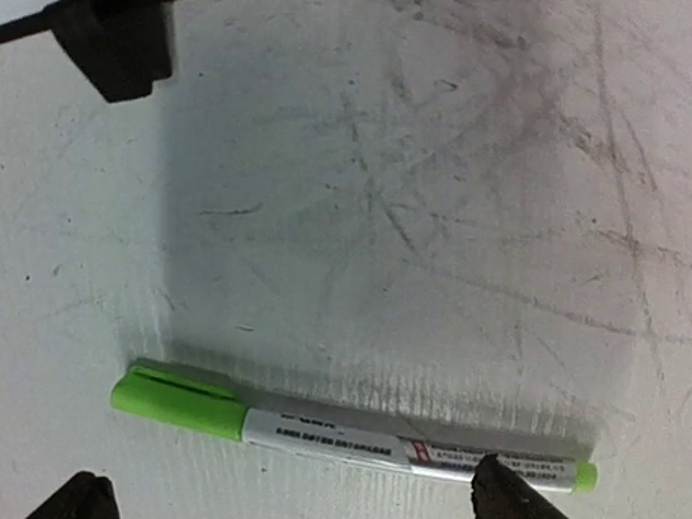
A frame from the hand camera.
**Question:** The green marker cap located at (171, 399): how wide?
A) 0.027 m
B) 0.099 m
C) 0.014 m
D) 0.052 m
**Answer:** C

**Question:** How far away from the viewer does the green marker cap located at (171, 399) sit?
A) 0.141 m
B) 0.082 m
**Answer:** A

